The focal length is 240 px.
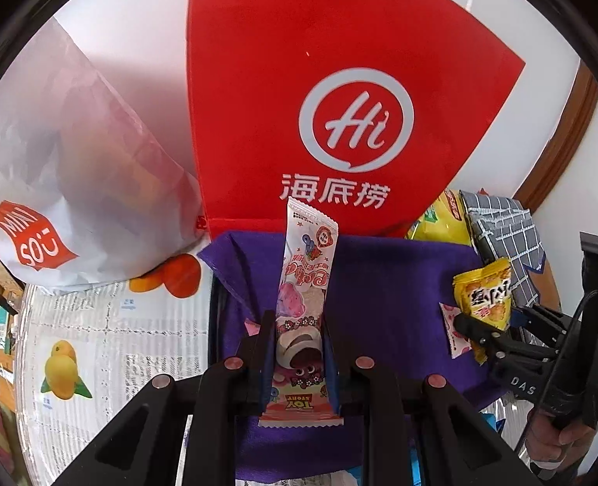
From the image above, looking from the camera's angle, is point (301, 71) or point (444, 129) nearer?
point (301, 71)

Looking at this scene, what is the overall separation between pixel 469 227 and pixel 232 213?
1.117 ft

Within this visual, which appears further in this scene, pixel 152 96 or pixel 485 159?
pixel 485 159

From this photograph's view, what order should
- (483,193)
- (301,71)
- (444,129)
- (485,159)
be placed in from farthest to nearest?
(483,193) > (485,159) > (444,129) > (301,71)

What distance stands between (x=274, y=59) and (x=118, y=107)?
0.12m

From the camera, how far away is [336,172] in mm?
181

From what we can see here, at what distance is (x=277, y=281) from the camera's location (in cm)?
22.8

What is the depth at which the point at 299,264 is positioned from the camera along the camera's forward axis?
113 millimetres

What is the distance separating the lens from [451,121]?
138 mm

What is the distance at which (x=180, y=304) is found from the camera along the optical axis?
20.1 cm

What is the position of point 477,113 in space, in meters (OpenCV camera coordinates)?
(0.140, -0.104, 0.127)

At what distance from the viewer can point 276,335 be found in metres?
0.10

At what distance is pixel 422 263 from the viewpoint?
0.27 metres

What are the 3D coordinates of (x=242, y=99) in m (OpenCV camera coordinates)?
(-0.034, -0.087, 0.123)

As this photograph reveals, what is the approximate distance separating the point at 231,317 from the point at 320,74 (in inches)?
7.43

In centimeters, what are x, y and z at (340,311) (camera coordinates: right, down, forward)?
(4.0, 6.6, 22.3)

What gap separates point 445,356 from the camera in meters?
0.20

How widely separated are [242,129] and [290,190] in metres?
0.07

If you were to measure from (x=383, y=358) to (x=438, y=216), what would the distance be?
199 millimetres

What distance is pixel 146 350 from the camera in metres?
0.17

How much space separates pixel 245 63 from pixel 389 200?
166 millimetres

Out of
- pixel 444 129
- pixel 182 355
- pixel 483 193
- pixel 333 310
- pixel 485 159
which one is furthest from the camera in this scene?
pixel 483 193
